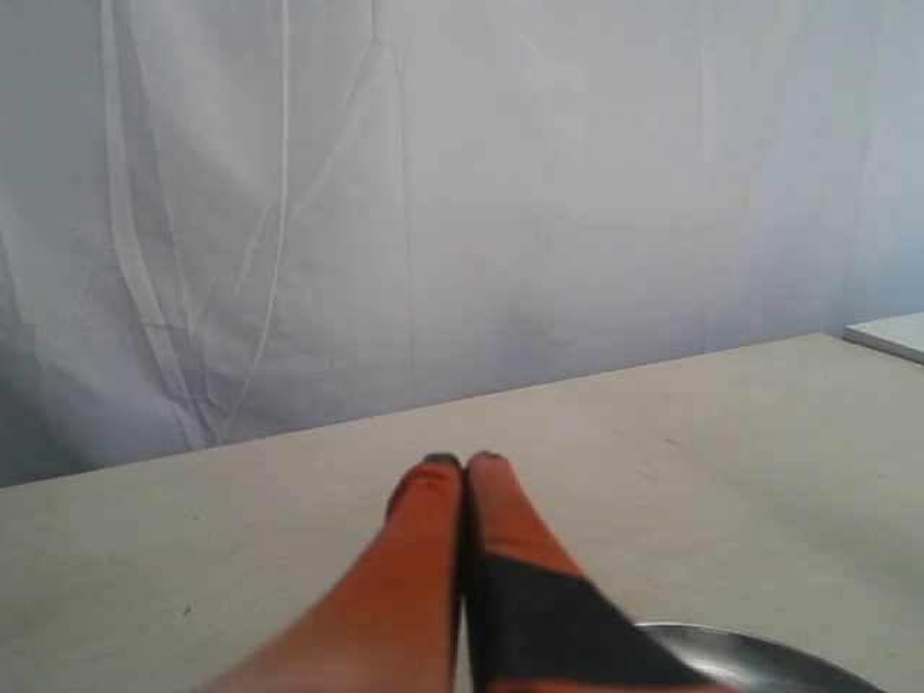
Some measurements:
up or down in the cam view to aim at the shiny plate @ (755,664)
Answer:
Down
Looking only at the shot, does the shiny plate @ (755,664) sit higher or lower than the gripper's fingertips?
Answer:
Lower
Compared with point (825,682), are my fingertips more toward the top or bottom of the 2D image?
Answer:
Top
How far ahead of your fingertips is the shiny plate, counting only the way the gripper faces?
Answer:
22.4 centimetres
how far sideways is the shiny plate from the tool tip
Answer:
Right: 17.3 centimetres
